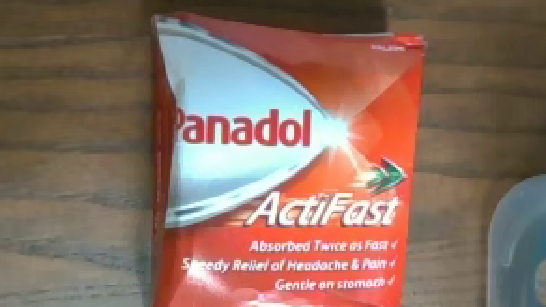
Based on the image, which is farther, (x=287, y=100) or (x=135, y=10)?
(x=135, y=10)

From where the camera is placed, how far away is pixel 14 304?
176mm

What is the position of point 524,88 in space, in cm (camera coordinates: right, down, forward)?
(8.0, -2.0, 20.1)

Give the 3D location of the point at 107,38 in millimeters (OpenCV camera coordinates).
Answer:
(-48, -33, 176)

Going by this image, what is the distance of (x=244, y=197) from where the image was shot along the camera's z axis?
0.15 metres

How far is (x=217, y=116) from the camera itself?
147mm

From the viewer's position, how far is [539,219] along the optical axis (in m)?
0.19

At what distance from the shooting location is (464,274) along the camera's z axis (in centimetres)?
20.2

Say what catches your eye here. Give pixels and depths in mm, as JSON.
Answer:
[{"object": "packet", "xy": [281, 182], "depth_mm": 151}]

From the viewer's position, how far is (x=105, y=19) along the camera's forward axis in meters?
0.18

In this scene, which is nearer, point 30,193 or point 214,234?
point 214,234

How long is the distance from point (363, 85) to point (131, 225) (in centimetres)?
8.0

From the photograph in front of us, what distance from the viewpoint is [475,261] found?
0.20 metres

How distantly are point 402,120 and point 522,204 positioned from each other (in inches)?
2.61

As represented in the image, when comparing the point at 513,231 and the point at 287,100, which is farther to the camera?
the point at 513,231

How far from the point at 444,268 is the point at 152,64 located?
0.11 metres

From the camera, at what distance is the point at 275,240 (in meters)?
0.15
